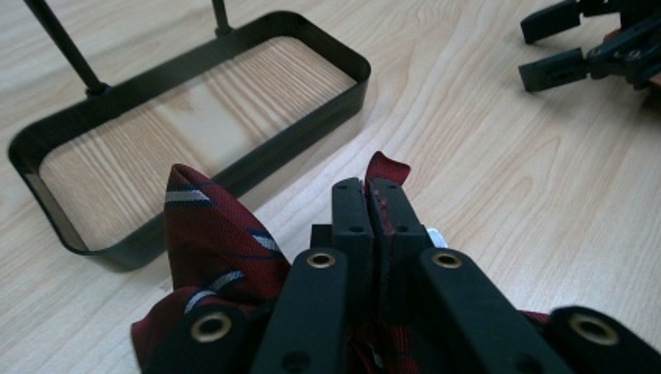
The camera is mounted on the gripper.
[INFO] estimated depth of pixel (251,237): 3.9 inches
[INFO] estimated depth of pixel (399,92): 10.1 inches
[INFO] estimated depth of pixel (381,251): 3.2 inches
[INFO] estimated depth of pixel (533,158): 9.0 inches
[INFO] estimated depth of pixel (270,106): 9.1 inches
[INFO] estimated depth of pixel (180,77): 9.1 inches
